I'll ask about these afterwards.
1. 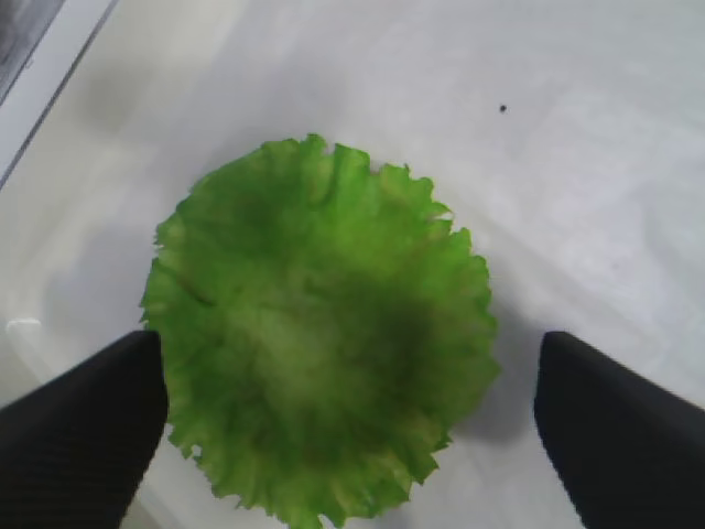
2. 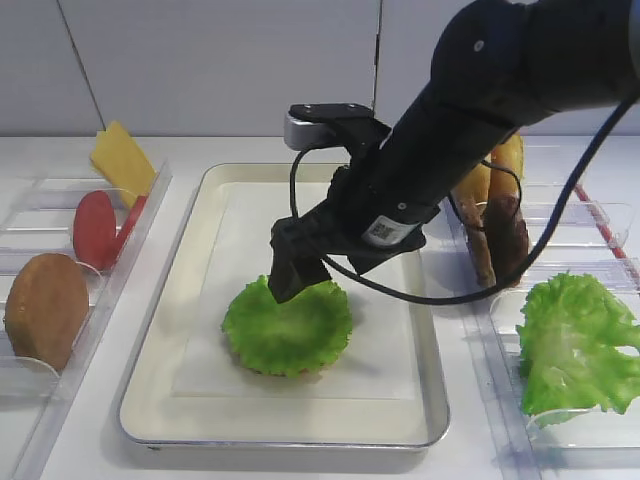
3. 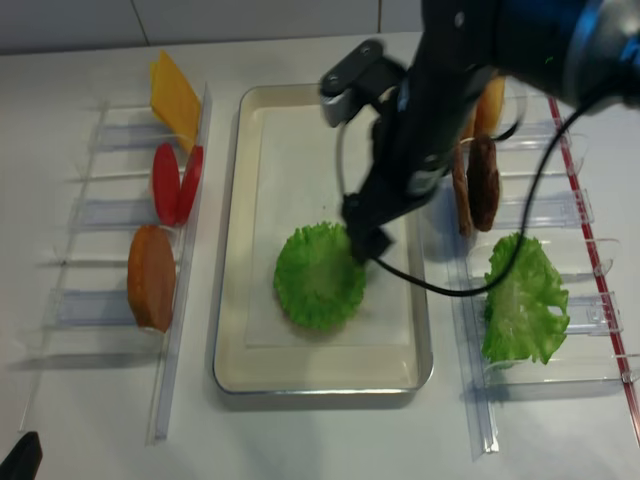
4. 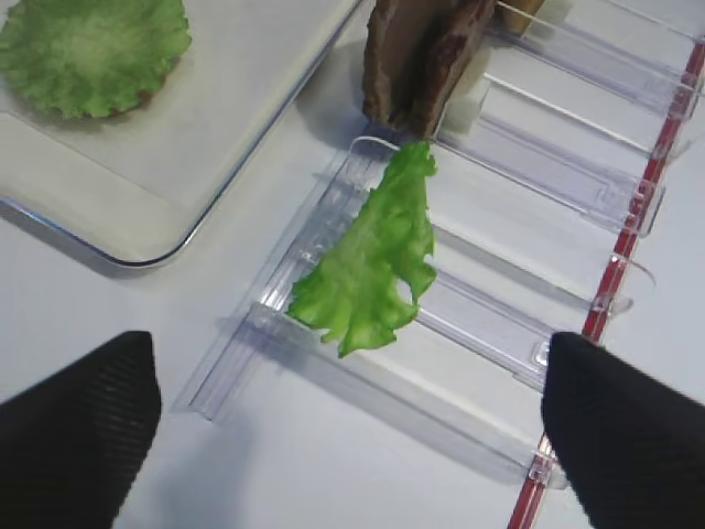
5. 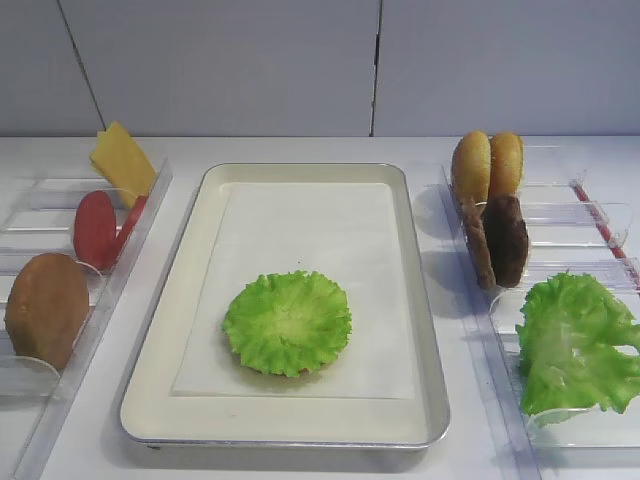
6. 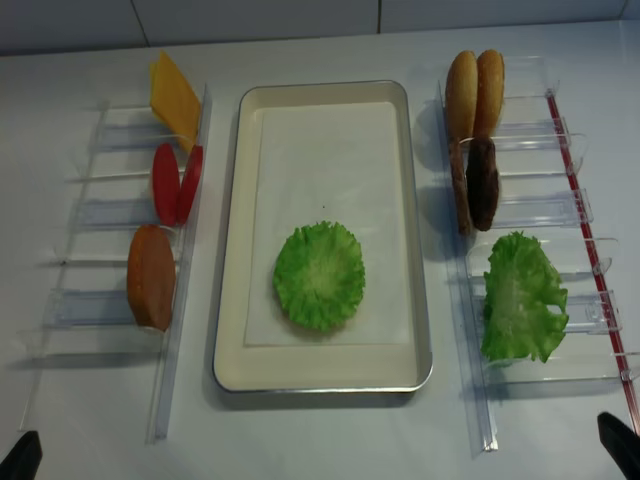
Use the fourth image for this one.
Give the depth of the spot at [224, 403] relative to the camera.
0.286 meters

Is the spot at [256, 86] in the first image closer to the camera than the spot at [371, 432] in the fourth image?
Yes

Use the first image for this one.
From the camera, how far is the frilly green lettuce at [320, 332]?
0.163 meters

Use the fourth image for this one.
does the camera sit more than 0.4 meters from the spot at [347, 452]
No

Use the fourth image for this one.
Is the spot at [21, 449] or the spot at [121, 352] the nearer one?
The spot at [21, 449]

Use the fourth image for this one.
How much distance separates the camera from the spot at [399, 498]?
0.274 meters

